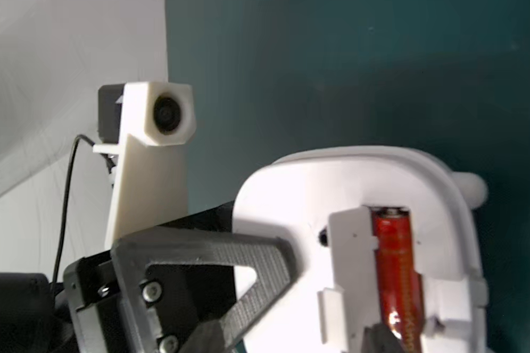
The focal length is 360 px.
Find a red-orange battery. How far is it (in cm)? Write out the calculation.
Pixel: (402, 312)
Opposite edges: (379, 291), (421, 287)
Size in pixels = sqrt((421 - 379)**2 + (291 - 287)**2) = 42 px
Physical size ~ 1.2 cm
Distance = focal length * physical size / size in pixels = 360 * 1.2 / 42 = 10.3 cm
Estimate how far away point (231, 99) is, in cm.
34.4
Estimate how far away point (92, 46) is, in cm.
64.1
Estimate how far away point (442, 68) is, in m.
0.147
